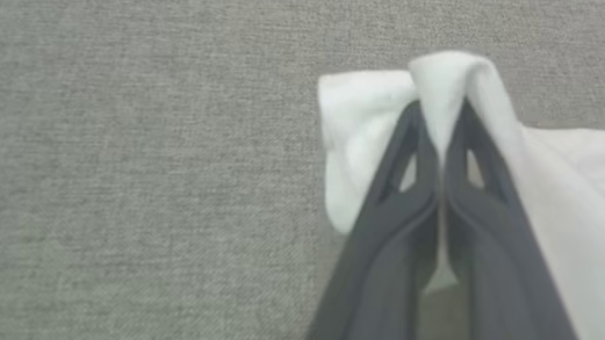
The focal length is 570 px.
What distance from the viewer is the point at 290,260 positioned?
156mm

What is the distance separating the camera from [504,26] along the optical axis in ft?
0.654

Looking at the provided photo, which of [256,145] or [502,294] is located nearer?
[502,294]

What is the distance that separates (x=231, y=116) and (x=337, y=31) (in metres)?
0.048

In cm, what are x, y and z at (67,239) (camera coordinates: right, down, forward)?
(-5.5, 1.6, 16.1)

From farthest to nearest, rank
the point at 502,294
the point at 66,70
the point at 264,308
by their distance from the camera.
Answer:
the point at 66,70
the point at 264,308
the point at 502,294

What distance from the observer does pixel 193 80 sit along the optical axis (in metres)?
0.186

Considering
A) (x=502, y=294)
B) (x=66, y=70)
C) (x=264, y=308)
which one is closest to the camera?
(x=502, y=294)

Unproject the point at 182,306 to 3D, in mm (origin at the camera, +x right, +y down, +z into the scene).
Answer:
(-27, 31, 152)

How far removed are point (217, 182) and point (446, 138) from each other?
0.092 meters

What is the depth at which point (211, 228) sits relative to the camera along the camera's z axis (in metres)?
0.162

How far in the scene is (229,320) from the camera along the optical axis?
0.150 meters

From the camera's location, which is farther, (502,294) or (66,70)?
(66,70)

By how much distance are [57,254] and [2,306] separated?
1.5 cm

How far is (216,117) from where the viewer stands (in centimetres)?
17.9

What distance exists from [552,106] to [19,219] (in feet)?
0.507

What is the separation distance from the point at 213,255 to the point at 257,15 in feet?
0.281

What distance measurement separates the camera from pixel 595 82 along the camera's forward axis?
185mm

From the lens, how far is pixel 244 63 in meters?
0.190

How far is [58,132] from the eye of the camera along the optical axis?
0.582ft

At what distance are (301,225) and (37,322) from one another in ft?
0.200

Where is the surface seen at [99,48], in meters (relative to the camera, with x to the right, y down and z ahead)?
(-0.062, -0.039, 0.194)

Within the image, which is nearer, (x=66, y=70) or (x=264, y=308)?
(x=264, y=308)
